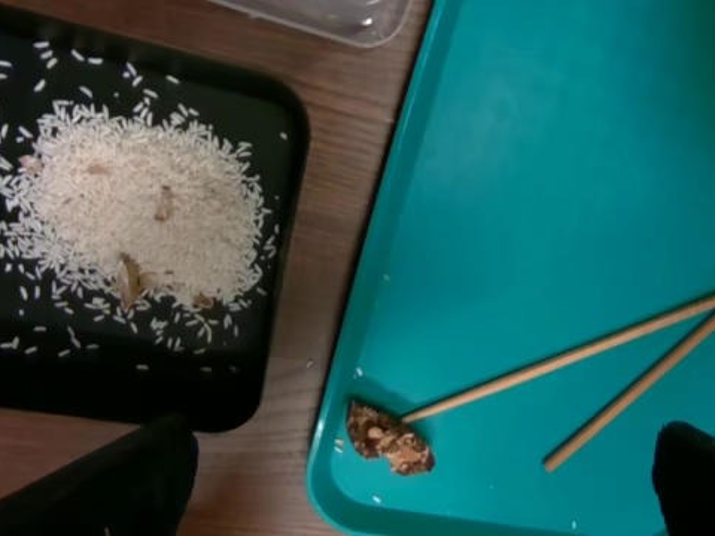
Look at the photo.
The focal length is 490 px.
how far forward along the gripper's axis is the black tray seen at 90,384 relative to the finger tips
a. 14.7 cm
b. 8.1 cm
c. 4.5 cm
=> a
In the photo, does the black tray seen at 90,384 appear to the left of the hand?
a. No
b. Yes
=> b
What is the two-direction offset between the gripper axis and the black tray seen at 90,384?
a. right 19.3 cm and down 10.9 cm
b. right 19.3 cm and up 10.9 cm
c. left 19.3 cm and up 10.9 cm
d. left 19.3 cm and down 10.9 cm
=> d
